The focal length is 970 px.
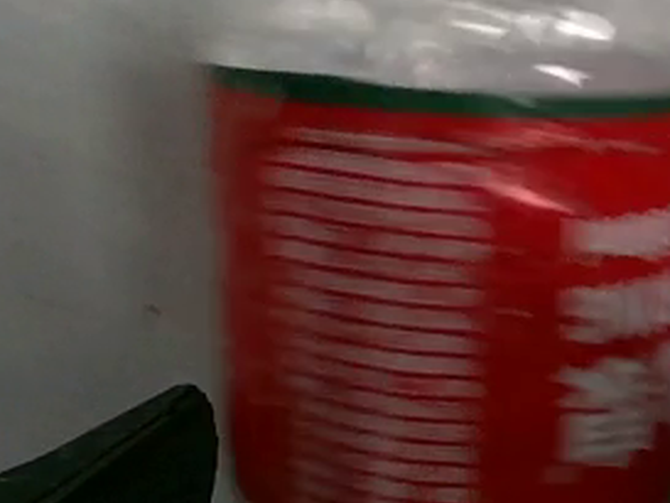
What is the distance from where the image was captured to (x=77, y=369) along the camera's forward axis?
15.6 cm

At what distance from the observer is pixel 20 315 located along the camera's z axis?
0.153 m

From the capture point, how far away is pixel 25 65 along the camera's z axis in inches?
5.61

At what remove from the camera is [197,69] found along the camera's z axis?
0.474 ft

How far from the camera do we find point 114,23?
142mm

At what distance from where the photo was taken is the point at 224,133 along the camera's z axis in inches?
4.61

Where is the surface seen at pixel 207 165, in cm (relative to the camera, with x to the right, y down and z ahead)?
(-1.8, -1.3, 14.8)

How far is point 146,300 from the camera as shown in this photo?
0.504 feet

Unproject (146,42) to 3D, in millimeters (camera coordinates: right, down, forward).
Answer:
(-26, -29, 143)

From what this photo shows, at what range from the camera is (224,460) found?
0.533ft

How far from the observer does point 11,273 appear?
15.1cm
